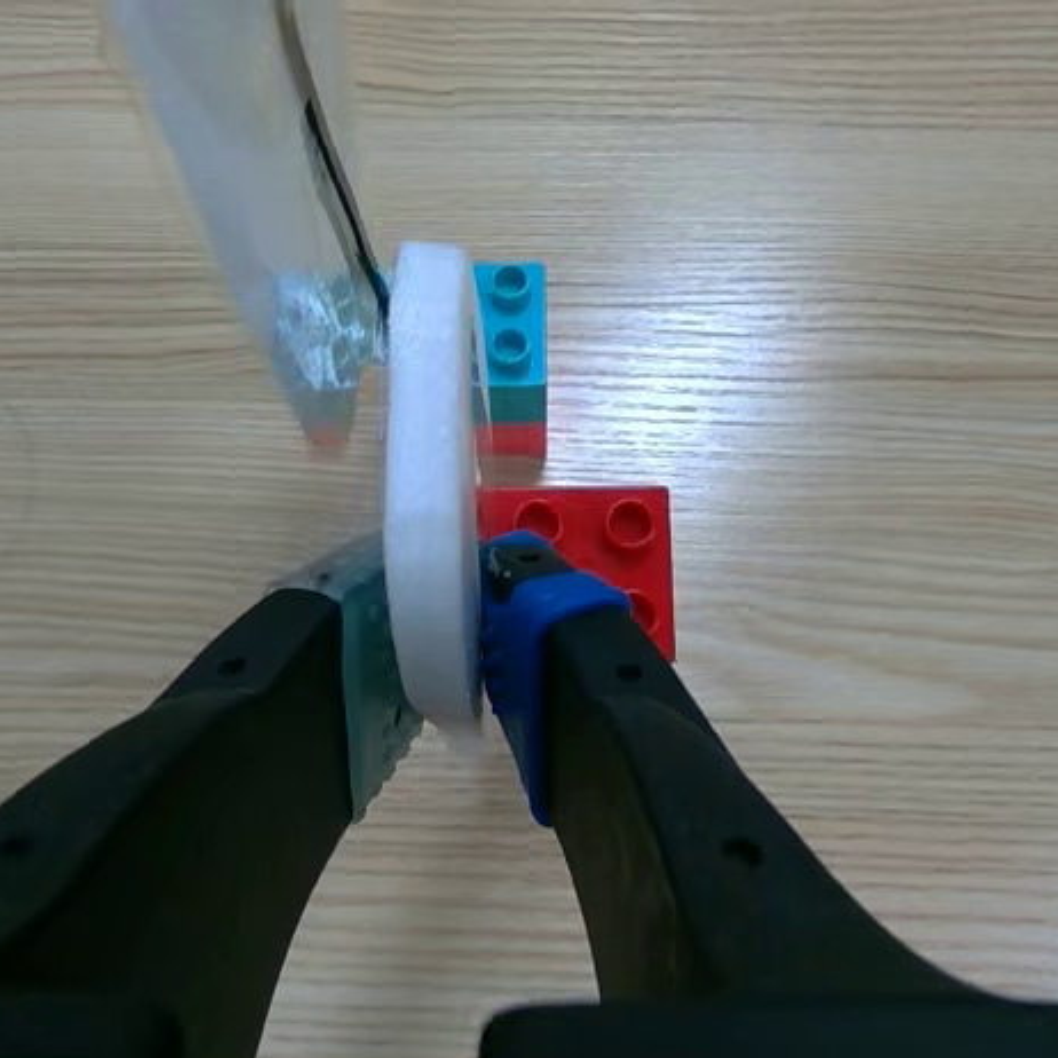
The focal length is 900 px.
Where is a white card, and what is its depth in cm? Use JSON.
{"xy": [431, 436], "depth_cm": 9.5}
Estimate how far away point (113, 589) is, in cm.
22.9
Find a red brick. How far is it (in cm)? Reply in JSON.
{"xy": [585, 530], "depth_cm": 16.2}
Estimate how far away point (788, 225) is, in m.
0.266
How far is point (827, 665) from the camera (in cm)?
22.5
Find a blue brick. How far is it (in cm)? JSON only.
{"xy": [509, 335], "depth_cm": 20.3}
